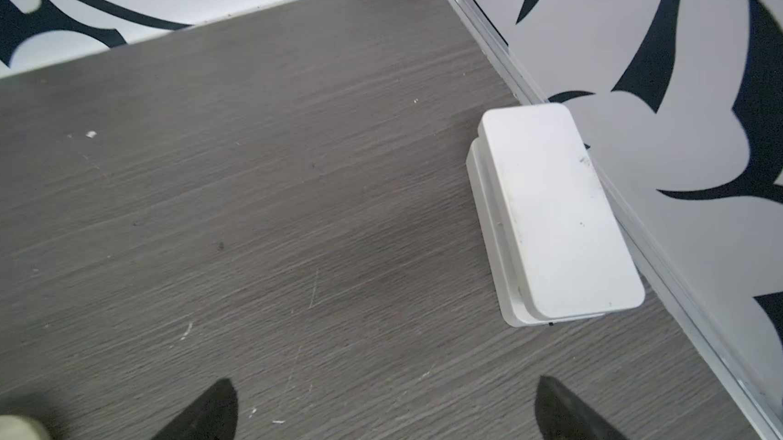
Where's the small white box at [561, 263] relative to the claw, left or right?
Right.
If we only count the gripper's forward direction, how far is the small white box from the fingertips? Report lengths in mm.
96 millimetres.
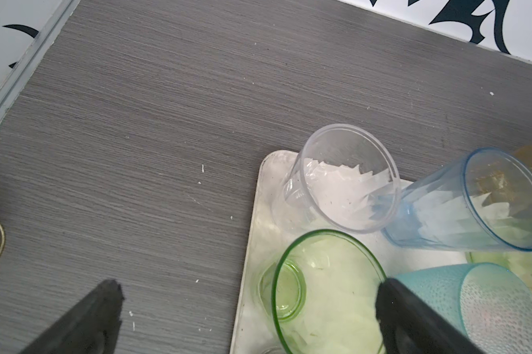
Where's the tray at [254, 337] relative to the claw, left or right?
Right.
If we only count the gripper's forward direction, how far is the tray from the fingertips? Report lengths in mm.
97 millimetres.
